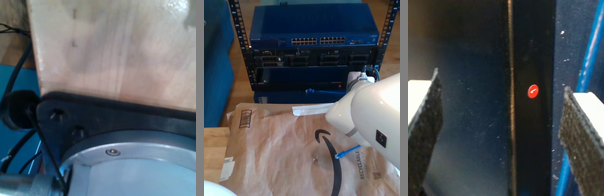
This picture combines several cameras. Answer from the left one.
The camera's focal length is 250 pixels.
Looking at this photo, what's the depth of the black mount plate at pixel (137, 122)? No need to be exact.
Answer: 13 cm.
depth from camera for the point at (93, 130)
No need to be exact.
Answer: 14 cm.
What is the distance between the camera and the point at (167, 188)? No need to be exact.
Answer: 13 cm.
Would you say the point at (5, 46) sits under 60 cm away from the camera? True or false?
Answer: False.
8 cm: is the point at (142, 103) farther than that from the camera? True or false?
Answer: True.
